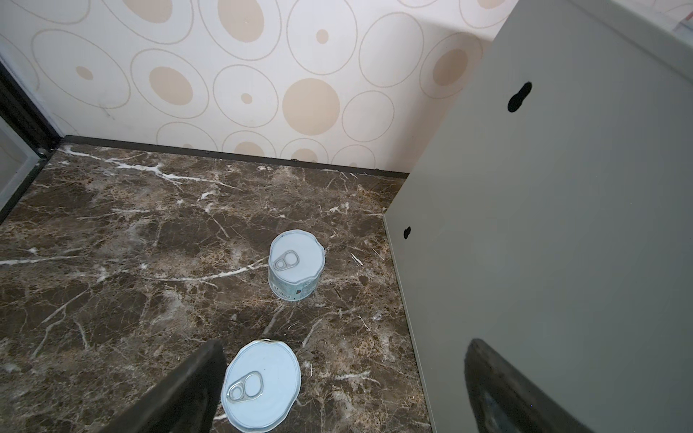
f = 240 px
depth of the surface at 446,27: 0.37 m.
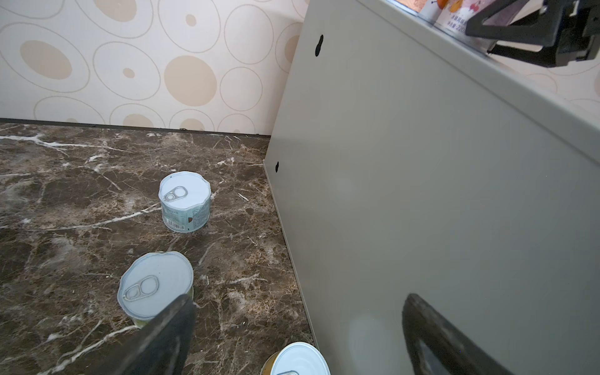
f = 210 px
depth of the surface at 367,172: 0.21 m.
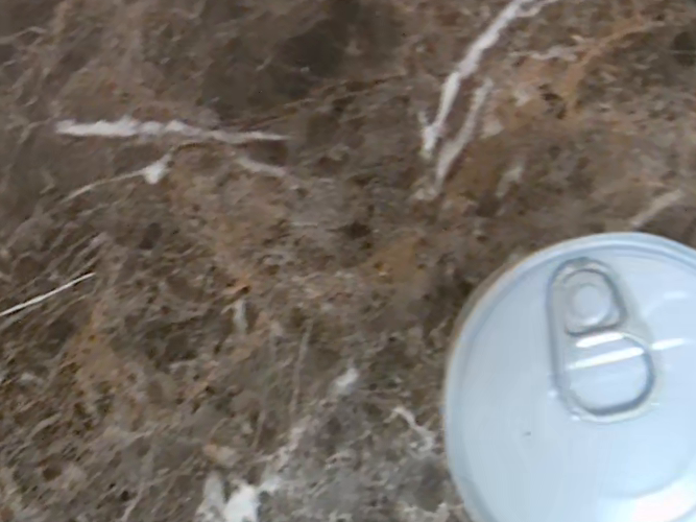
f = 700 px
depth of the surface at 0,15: 0.25 m.
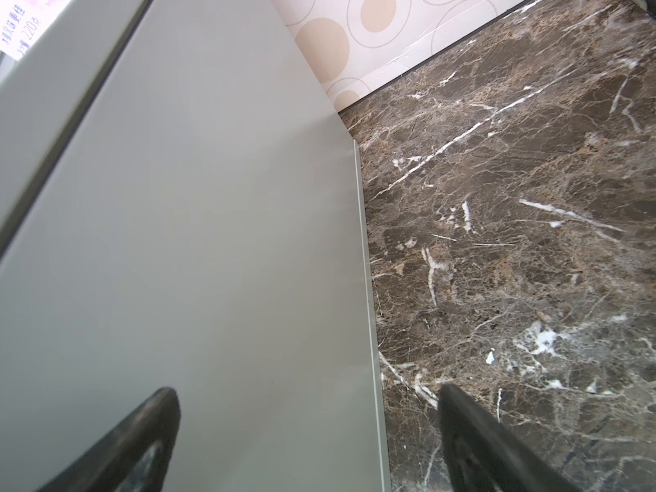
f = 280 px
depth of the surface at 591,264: 0.28 m.
